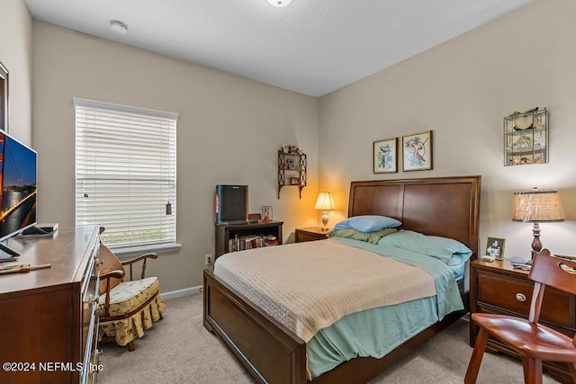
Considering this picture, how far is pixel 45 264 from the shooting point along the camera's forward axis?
103 centimetres

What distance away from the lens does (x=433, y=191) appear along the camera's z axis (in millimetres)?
2904

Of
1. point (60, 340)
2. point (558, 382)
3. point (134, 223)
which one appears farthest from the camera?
point (134, 223)

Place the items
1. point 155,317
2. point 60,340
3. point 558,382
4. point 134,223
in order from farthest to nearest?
point 134,223
point 155,317
point 558,382
point 60,340

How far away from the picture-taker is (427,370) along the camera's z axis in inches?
74.3

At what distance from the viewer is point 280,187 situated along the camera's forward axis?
13.5 feet

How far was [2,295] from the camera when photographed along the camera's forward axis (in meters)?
0.74

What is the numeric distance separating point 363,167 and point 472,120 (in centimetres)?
141

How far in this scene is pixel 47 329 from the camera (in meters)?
0.80

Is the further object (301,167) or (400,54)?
(301,167)

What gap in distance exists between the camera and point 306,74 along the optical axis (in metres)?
3.65

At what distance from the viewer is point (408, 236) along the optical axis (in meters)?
2.76

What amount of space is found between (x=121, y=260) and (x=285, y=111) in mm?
2967

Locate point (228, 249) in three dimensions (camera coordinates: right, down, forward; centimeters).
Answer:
(-75, 72, 333)

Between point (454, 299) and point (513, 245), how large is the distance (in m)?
0.81

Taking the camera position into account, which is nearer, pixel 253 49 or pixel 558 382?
pixel 558 382

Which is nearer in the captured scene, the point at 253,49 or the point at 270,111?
the point at 253,49

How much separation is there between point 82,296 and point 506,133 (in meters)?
3.24

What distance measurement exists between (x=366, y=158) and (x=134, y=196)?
9.79ft

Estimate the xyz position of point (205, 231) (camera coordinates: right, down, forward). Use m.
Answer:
(-1.06, 0.51, 3.43)

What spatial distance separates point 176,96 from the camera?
324 cm

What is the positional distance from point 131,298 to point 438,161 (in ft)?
10.8

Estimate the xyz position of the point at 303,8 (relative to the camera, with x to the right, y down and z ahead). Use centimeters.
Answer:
(14, -161, 234)
